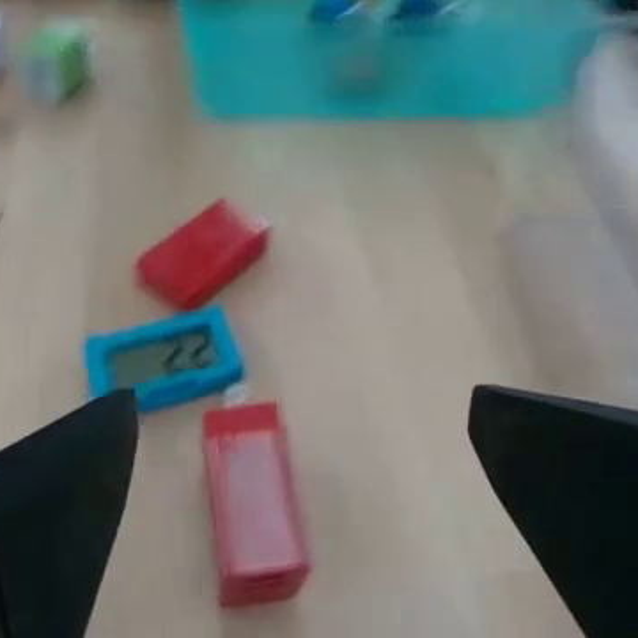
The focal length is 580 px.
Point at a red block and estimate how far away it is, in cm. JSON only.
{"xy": [256, 520], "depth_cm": 18.1}
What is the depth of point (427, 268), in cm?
30.0
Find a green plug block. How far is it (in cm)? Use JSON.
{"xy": [55, 73], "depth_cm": 36.0}
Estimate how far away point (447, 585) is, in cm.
20.7
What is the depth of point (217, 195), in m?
0.33
